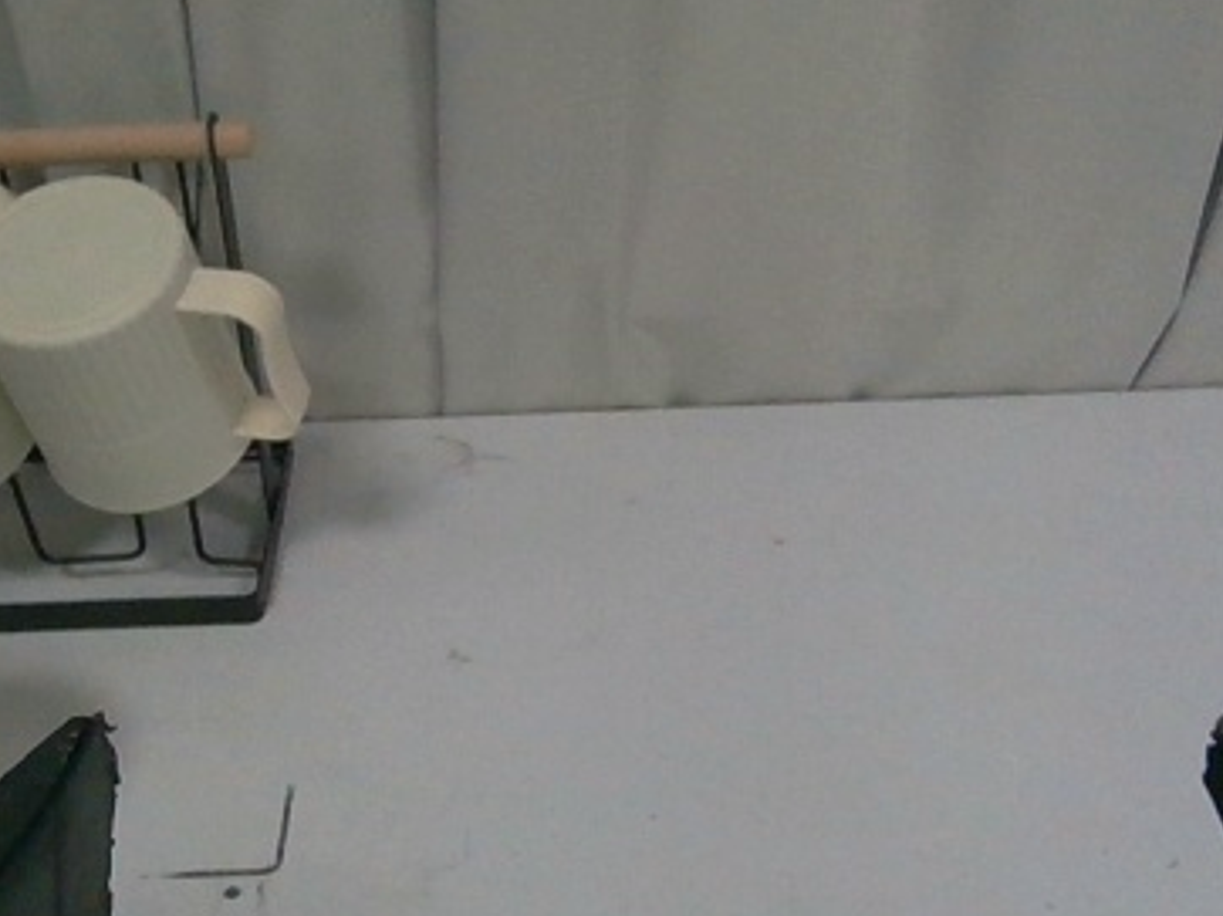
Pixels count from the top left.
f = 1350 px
(1) Which side edge of the frame is the cup closest to: left or right?
Solution: left
(2) If you ran np.fliplr on the photo, which side would the cup appear on, left or right?
Solution: right
